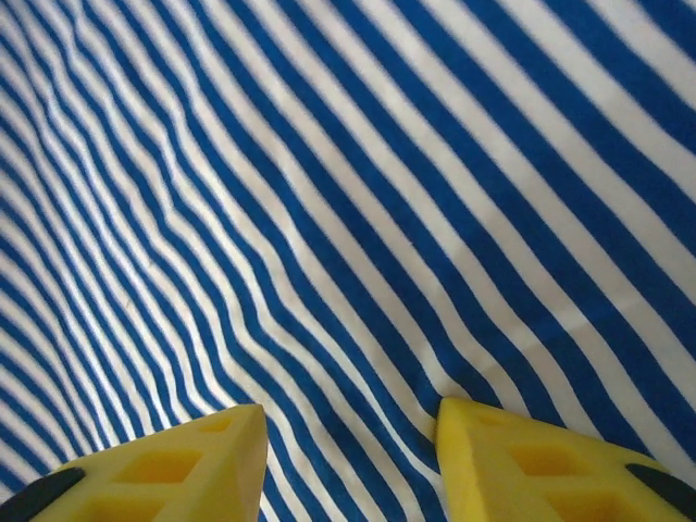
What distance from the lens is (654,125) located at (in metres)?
0.07

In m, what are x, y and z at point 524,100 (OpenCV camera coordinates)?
(0.033, -0.030, 0.079)

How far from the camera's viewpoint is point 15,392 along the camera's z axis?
168 millimetres

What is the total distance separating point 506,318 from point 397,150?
0.136 ft

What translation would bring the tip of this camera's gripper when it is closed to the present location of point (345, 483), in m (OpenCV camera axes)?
(-0.002, 0.020, 0.013)

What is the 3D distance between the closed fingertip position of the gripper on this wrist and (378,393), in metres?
0.009

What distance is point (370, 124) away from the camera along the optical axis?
0.09 m

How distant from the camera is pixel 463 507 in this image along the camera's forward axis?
3.02 inches

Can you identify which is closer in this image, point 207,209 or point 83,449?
point 207,209

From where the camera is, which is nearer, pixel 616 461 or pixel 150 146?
pixel 616 461

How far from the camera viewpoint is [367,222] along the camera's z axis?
9.6 cm

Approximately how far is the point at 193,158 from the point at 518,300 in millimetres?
89

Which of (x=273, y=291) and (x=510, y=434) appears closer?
(x=510, y=434)

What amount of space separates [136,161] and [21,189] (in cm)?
6.2

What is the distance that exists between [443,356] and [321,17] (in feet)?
0.26

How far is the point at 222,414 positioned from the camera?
0.08 metres

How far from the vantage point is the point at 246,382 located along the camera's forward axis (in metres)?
0.12

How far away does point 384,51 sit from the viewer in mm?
89

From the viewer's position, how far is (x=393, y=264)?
0.309 ft

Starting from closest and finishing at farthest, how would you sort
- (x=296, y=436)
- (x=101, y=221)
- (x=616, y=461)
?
(x=616, y=461) < (x=296, y=436) < (x=101, y=221)

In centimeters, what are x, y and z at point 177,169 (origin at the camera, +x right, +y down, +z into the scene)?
(-4.8, -2.6, 11.8)

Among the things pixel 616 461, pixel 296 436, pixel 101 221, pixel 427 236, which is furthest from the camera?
pixel 101 221

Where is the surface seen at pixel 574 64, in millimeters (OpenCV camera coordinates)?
(40, -35, 75)

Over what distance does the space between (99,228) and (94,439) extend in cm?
7.7

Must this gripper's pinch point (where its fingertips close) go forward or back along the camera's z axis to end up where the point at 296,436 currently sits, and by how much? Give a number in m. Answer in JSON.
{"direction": "forward", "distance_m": 0.018}

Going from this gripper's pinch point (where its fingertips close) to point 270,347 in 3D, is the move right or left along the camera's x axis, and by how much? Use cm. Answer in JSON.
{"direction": "left", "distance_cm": 2.2}
